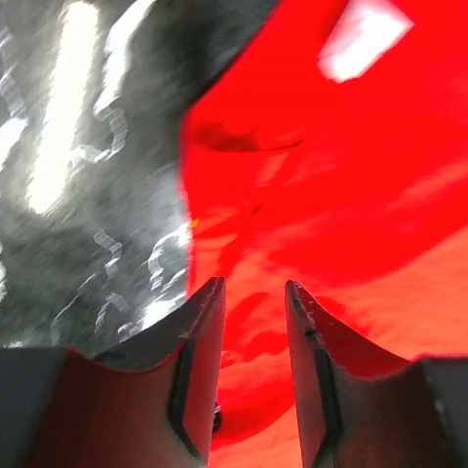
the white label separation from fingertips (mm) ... 105
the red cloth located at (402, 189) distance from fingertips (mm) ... 109
